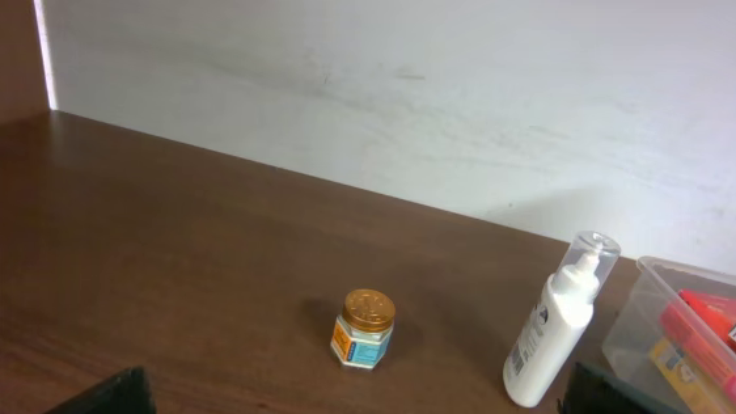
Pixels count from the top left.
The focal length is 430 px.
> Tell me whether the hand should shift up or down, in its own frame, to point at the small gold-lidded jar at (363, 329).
Down.
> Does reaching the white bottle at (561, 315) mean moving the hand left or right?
Right.
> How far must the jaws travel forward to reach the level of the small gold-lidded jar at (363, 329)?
7.0 inches.
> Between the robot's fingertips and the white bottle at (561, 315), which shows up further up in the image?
The white bottle at (561, 315).
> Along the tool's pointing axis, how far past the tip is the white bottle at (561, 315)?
6.6 inches.
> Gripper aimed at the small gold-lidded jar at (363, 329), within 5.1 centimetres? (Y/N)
N.
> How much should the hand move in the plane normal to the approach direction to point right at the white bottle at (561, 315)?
Right: 5.3 inches and down: 4.1 inches.
